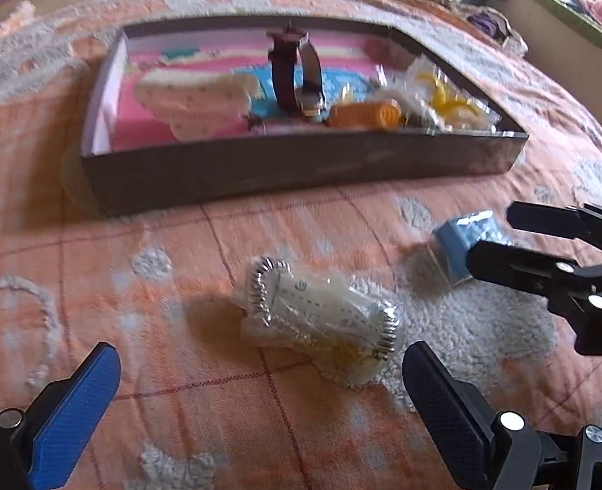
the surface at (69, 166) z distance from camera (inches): 6.9
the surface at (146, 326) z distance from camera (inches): 5.1
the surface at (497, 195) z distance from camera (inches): 9.0
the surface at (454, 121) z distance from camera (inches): 9.3
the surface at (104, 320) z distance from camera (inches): 4.9
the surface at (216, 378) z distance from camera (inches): 4.9
